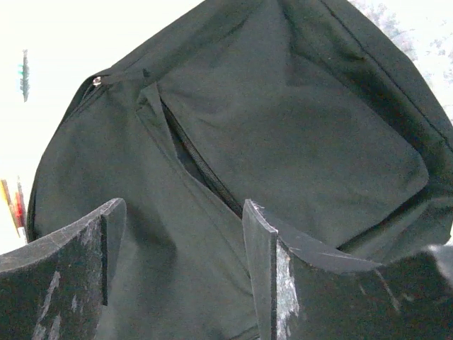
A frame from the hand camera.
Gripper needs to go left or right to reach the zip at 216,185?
right
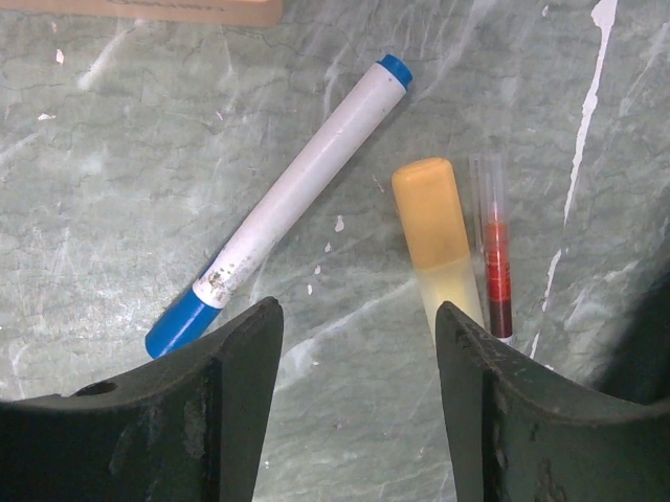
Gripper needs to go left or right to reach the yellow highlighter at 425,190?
right
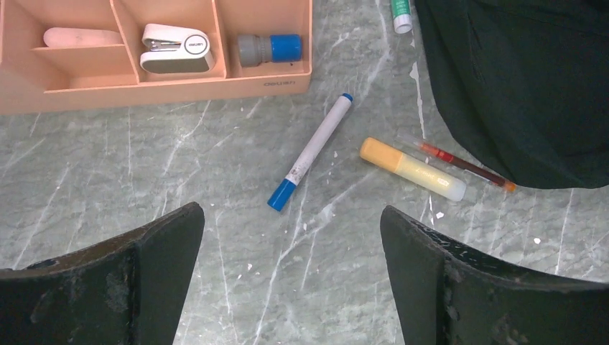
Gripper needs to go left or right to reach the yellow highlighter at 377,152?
right
